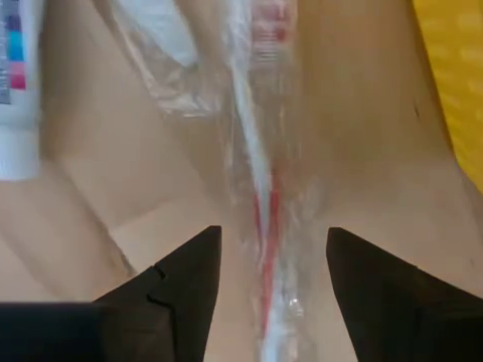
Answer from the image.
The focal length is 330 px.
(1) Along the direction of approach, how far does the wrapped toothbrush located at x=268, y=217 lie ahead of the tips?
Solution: 1.5 cm.
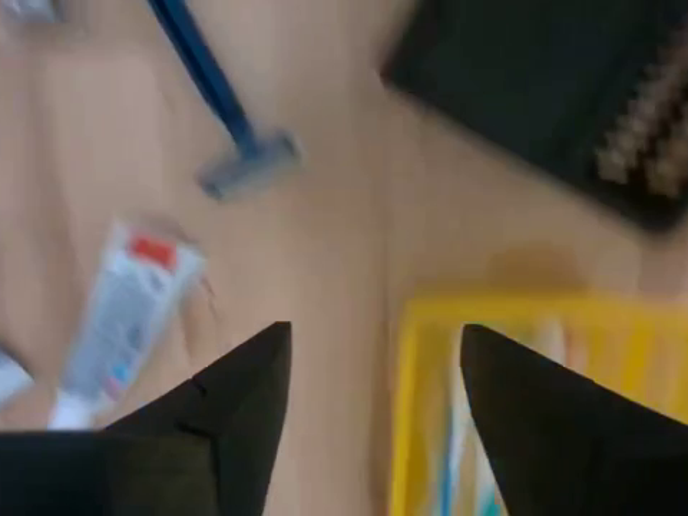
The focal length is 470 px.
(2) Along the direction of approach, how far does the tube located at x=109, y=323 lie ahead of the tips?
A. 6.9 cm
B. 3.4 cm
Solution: A
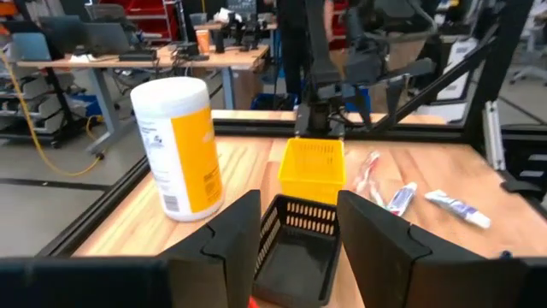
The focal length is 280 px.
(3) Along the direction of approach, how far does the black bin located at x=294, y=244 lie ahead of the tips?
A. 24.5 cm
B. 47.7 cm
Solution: A
